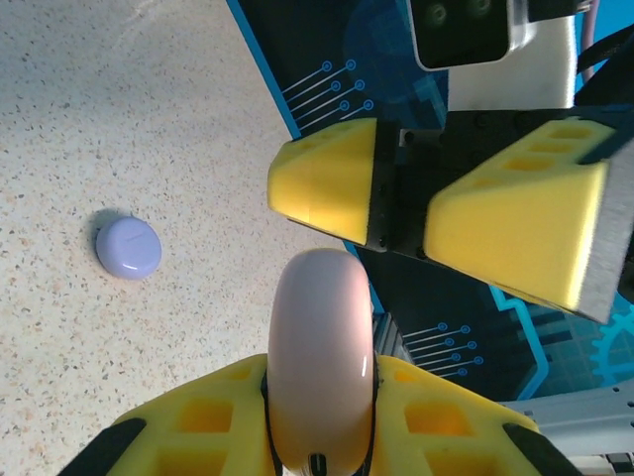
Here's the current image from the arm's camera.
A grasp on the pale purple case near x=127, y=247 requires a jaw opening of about 1.9 inches.
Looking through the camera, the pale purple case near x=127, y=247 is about 11.1 inches away.
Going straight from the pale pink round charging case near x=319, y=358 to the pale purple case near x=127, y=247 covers 10.1 inches.
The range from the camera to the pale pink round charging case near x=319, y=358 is 2.7 inches.
